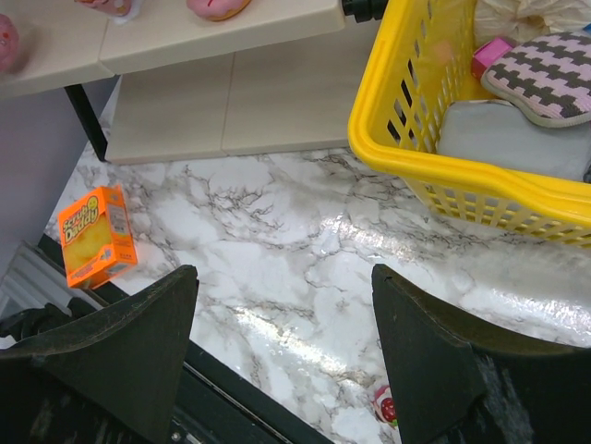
**fingertips—the yellow basket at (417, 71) distance?**
197 mm

**Would the gripper still be short of the marble after advancing 400 mm in the direction it points? Answer yes or no.**
no

